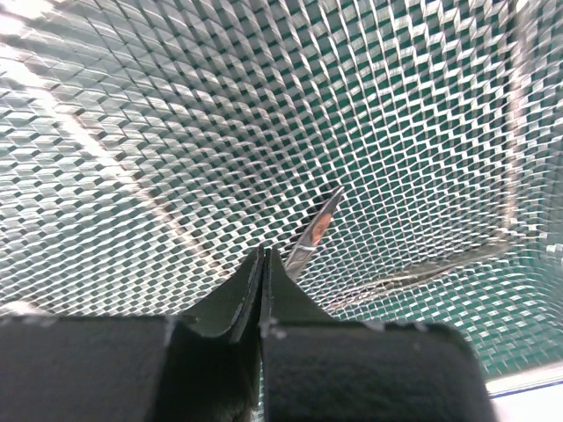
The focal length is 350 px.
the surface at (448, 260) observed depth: 21.3 centimeters
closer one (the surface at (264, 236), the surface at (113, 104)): the surface at (113, 104)
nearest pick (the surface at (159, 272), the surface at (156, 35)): the surface at (156, 35)
